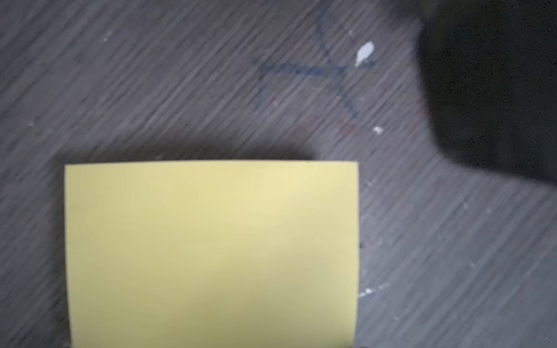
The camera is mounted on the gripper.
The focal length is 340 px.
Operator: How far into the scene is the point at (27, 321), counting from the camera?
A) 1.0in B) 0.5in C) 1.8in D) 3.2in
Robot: D
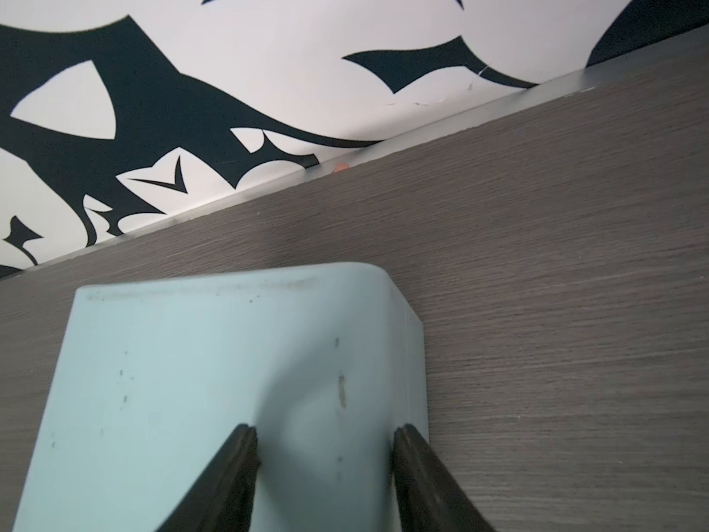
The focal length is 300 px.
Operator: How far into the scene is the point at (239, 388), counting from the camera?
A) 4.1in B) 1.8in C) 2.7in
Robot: A
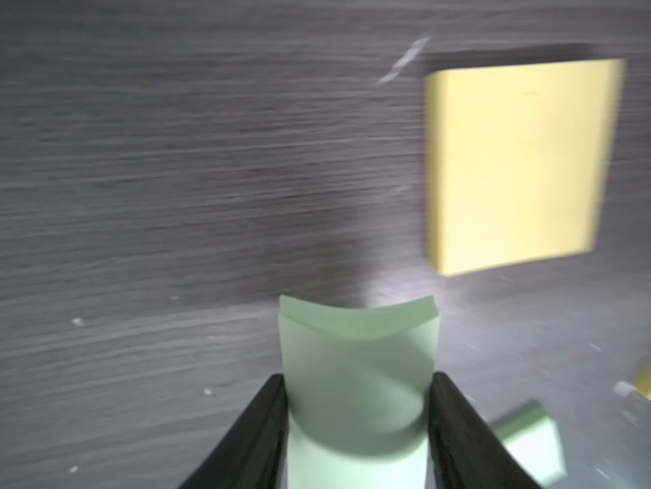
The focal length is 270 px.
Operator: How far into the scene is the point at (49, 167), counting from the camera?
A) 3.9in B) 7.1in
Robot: A
